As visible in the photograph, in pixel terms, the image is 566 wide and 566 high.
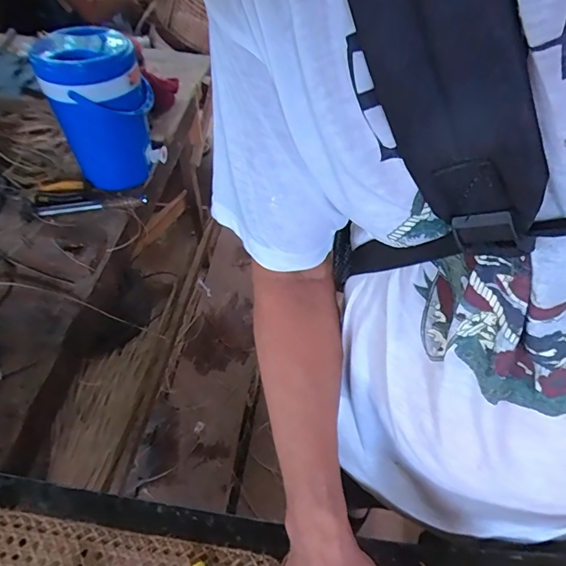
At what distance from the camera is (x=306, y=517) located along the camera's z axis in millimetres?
327

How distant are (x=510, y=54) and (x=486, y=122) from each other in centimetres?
2.4

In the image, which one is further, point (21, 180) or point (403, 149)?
point (21, 180)

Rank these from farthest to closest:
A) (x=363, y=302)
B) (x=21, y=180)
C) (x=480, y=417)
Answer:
1. (x=21, y=180)
2. (x=363, y=302)
3. (x=480, y=417)

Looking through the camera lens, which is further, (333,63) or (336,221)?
(336,221)

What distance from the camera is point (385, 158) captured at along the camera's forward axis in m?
0.207

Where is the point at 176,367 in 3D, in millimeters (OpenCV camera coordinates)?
(-338, 270, 1342)

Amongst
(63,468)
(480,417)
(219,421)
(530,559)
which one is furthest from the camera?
(219,421)

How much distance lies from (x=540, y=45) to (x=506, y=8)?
0.054 feet

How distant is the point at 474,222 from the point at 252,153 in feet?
0.528

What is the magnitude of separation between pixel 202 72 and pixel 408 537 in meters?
1.324

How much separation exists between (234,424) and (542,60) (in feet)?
4.044

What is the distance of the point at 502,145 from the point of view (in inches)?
6.39

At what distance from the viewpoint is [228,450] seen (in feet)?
3.897

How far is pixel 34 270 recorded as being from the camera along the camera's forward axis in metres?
0.738

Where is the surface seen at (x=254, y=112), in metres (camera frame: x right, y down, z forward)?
(-0.018, -0.106, 0.262)

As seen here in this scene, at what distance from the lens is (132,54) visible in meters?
0.762

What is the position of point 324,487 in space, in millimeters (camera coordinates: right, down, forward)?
(33, 161, 331)

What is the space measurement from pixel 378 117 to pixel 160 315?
1.307 metres

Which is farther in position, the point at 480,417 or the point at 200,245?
the point at 200,245

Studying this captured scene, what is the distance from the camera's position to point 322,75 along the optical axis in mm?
196

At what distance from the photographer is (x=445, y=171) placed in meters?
0.183

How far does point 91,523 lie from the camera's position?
1.418 ft
